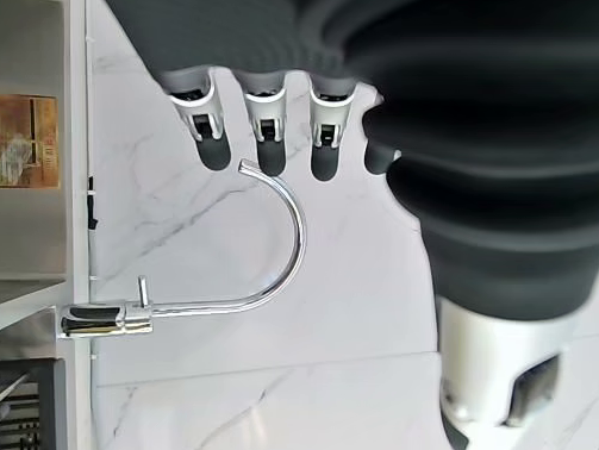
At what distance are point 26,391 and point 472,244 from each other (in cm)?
51.9

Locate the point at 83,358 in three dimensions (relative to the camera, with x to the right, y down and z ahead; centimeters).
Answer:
(-30.9, 19.5, 54.8)

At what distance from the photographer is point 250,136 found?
647mm

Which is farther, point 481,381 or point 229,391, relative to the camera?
point 229,391

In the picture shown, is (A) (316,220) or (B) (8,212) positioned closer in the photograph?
(B) (8,212)

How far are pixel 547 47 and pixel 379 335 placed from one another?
0.708 metres

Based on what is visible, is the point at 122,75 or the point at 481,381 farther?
the point at 122,75

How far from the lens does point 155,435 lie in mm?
599

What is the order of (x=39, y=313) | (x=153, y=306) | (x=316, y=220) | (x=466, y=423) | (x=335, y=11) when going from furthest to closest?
1. (x=316, y=220)
2. (x=153, y=306)
3. (x=39, y=313)
4. (x=466, y=423)
5. (x=335, y=11)

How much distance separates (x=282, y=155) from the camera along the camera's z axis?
187mm

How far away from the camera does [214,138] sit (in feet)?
0.520

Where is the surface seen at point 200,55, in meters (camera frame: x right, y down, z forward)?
(-0.019, -0.033, 0.077)

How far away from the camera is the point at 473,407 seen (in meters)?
0.077

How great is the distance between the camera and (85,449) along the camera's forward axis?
549 millimetres

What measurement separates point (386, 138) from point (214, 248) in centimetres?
58.7

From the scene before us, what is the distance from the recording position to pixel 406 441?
2.317ft

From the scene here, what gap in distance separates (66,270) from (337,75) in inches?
20.04

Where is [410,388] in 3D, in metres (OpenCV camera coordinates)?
(0.223, 0.334, 0.712)

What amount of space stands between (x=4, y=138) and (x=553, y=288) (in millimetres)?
578

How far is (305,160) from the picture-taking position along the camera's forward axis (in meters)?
0.671

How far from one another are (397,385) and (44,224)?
637 mm

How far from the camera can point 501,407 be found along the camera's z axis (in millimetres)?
74

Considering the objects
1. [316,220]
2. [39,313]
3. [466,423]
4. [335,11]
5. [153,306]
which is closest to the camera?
[335,11]
